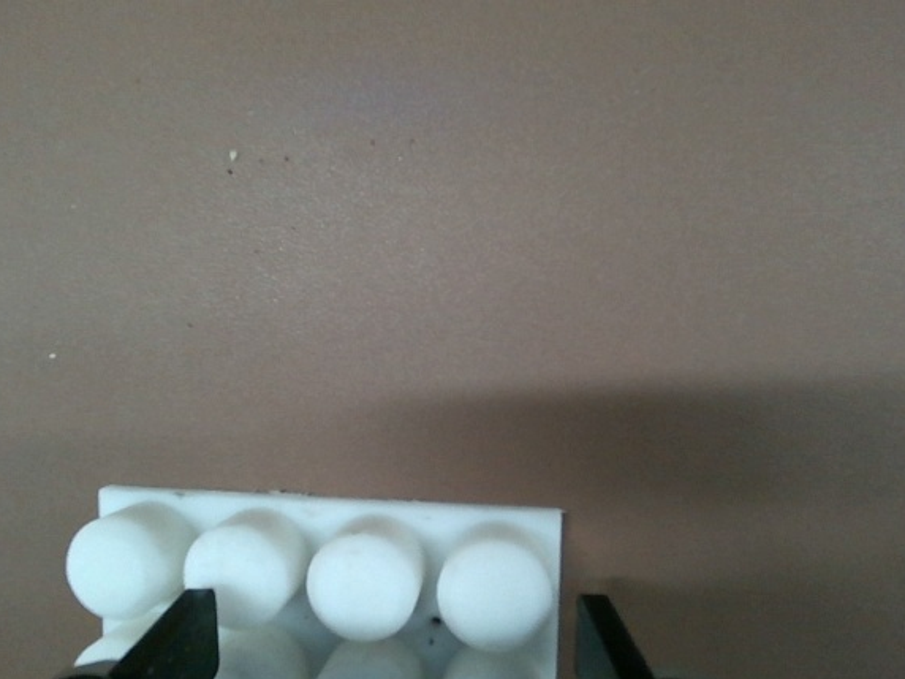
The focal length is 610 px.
[request] Distance between end-effector fingertips and the block near (x=391, y=625) (m)? Answer in JSON.
[reply] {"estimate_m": 0.019}
